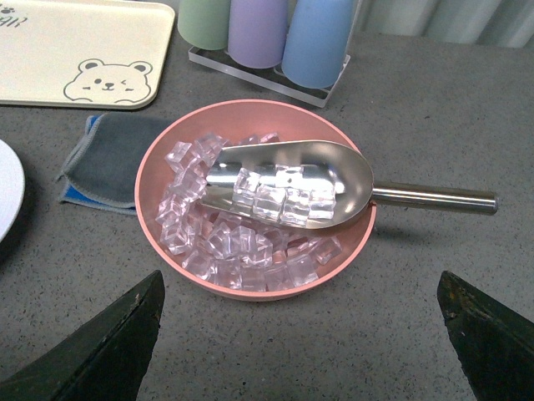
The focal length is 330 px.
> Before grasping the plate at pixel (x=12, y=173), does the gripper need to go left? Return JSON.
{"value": true}
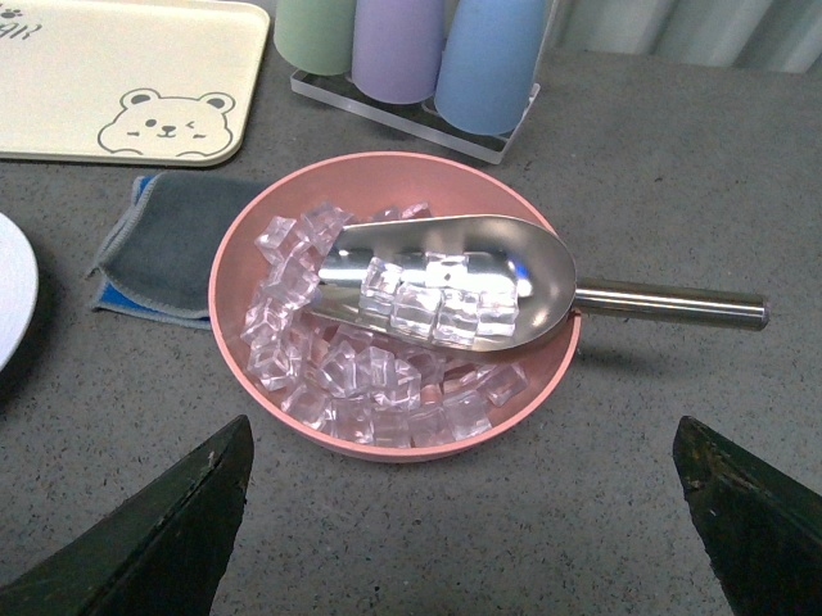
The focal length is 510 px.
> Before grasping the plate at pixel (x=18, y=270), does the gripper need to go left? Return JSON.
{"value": true}
